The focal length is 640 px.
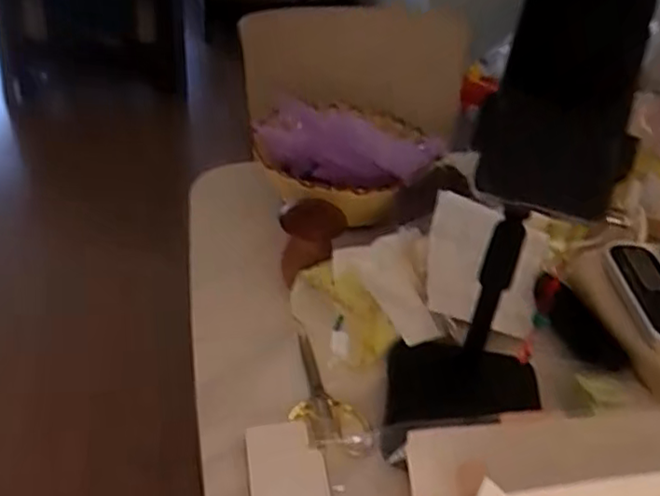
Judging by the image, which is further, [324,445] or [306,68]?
[306,68]

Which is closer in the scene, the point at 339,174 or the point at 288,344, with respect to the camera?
the point at 288,344

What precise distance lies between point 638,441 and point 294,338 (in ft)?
0.913

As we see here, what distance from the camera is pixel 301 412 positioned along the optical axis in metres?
0.487

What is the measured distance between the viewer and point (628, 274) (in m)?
0.575

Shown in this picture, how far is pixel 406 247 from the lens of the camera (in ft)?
1.809

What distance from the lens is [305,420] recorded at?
485 mm

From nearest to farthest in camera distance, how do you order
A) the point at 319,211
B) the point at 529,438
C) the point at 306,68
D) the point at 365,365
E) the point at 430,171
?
the point at 529,438, the point at 365,365, the point at 319,211, the point at 430,171, the point at 306,68

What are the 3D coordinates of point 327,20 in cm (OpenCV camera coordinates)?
(-0.4, -38.8, 108.8)

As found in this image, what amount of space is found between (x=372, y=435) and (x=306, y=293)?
0.153 m

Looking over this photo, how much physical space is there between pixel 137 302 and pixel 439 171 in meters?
0.605

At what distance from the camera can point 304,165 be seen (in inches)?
25.73

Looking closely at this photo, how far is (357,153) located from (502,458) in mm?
355

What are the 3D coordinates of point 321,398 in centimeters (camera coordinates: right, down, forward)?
(-0.7, 11.7, 49.7)

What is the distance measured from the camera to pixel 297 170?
657mm

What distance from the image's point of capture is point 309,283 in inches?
21.85

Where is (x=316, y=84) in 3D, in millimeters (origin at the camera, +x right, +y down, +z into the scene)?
(-27, -326, 1275)

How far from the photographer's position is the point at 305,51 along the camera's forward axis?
3.775 ft

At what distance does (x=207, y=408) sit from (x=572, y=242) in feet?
1.238

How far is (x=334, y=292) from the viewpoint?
1.787ft

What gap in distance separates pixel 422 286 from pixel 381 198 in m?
0.129

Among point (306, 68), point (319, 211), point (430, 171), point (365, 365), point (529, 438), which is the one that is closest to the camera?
point (529, 438)

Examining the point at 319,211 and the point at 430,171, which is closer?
the point at 319,211
